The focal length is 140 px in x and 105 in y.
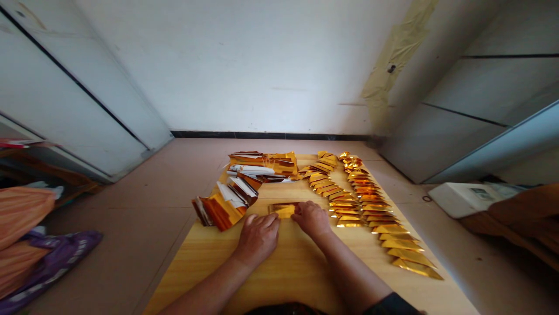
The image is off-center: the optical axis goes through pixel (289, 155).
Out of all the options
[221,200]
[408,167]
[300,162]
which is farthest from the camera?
[408,167]

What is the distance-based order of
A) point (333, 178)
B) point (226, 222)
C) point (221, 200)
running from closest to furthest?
1. point (226, 222)
2. point (221, 200)
3. point (333, 178)

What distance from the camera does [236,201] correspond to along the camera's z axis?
36.8 centimetres

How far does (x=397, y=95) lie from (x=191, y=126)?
83.01 inches

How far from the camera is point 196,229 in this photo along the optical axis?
13.74 inches

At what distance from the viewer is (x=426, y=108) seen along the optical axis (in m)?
1.040

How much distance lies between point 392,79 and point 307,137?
1067mm

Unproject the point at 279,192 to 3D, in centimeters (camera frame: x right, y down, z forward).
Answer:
(-3.5, 16.7, 46.4)

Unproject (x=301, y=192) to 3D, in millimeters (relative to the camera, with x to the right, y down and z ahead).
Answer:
(37, 167, 467)

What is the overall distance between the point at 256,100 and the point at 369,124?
4.400 feet

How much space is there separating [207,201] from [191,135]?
167.4 cm

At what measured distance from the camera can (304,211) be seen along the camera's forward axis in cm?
34.3

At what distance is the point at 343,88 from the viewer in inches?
52.68

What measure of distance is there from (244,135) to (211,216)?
1.477 metres

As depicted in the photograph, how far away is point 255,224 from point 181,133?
1857 millimetres

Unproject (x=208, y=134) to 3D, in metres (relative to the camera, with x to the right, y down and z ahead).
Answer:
(-0.967, -0.330, 1.628)

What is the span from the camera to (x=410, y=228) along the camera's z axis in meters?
0.378

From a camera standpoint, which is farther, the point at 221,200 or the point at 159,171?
the point at 159,171

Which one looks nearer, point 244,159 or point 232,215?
point 232,215

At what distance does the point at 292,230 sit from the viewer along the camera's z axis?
14.68 inches

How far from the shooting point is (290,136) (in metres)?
1.739

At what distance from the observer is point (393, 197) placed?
3.632 ft
